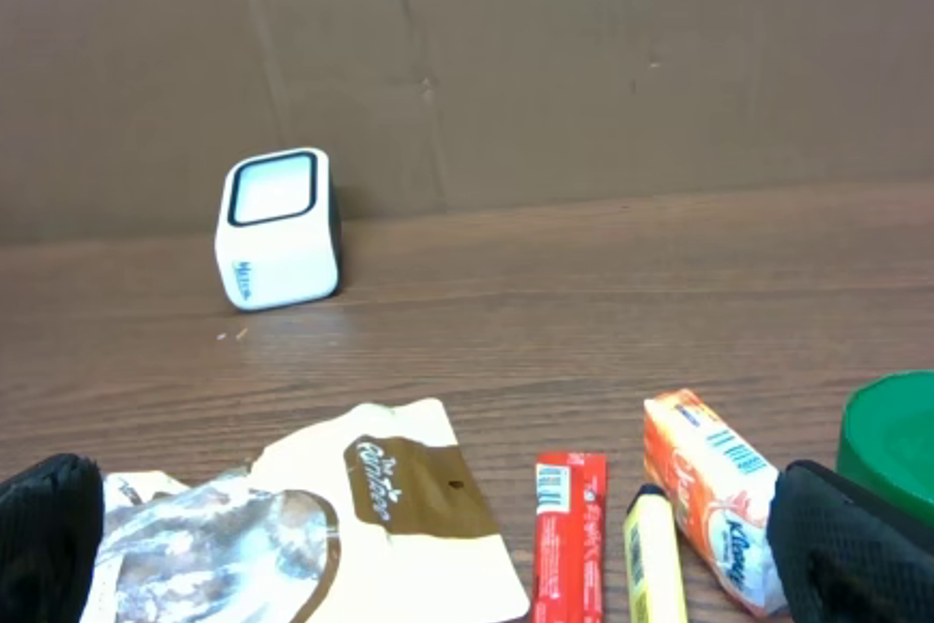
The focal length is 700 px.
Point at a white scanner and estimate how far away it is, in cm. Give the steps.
Location: (280, 230)
Edges: (215, 238), (336, 221)
Apparent size = sqrt((336 - 215)^2 + (238 - 221)^2) = 122 px
Physical size ≈ 9.4 cm
Depth = focal length * physical size / apparent size = 700 * 9.4 / 122 = 53.9 cm
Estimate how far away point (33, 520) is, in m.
0.080
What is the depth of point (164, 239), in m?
0.730
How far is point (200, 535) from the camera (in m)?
0.308
